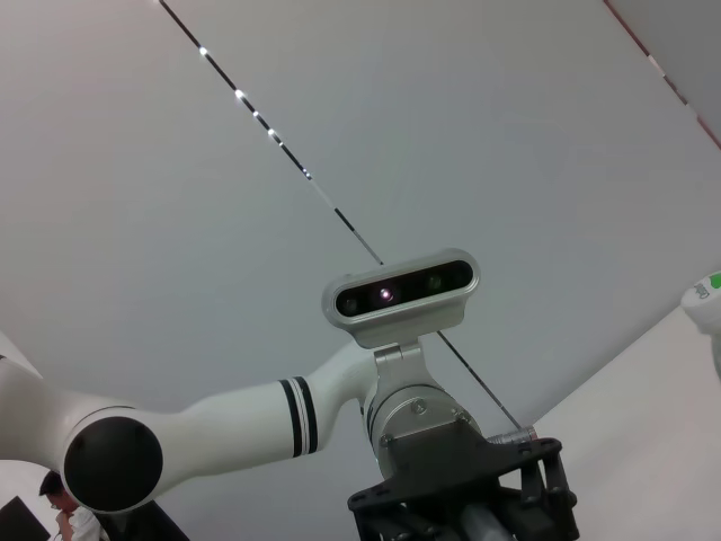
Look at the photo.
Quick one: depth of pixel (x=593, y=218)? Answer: 0.823 meters
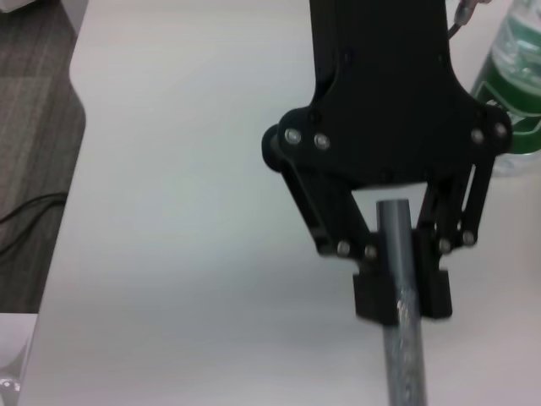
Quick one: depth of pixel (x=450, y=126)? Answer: 0.177 meters
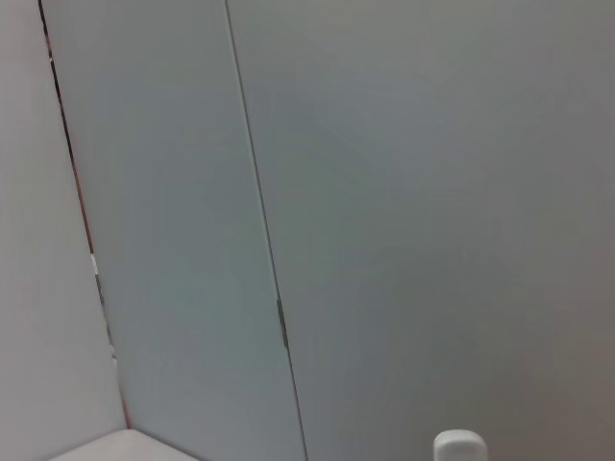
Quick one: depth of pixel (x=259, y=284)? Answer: 0.545 meters
